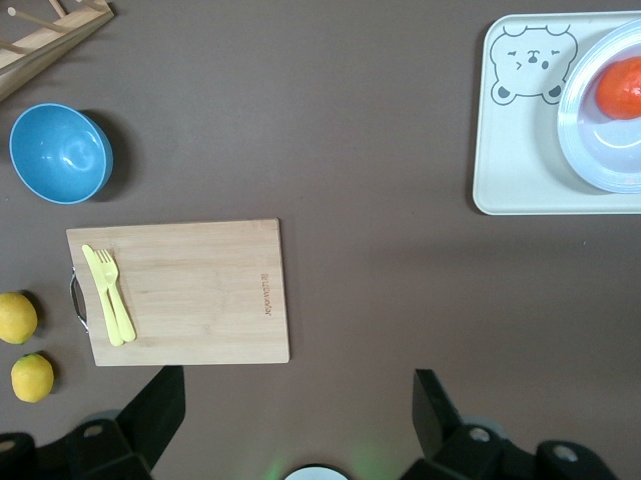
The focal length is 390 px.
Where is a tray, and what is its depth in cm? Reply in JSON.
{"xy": [524, 175], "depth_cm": 56.0}
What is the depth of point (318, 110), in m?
0.552
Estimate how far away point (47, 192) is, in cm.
55.5
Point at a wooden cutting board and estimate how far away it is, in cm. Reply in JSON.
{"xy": [201, 284], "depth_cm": 60.9}
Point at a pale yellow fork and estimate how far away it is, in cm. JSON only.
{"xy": [110, 269], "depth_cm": 60.2}
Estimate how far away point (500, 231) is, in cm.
58.3
